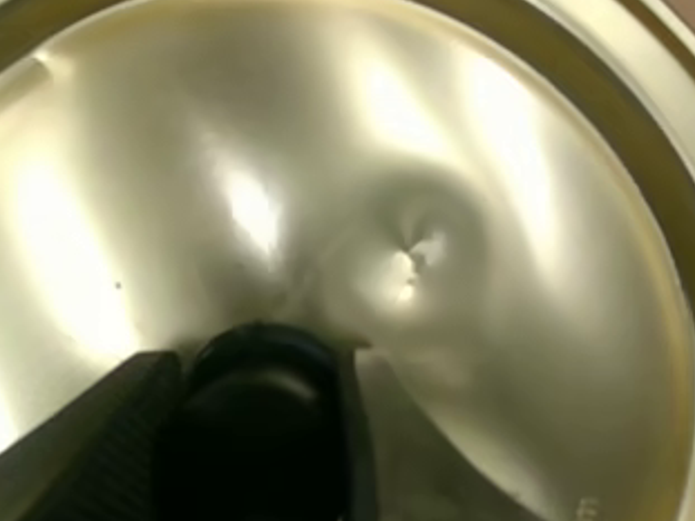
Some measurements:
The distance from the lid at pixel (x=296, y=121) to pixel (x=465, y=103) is 3.0 cm.
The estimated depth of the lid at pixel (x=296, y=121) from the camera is 14.9 cm.
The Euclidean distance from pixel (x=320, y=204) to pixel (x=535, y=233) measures 3.7 cm.
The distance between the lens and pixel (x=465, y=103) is 14.9 cm.
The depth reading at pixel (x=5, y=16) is 14.4 cm.
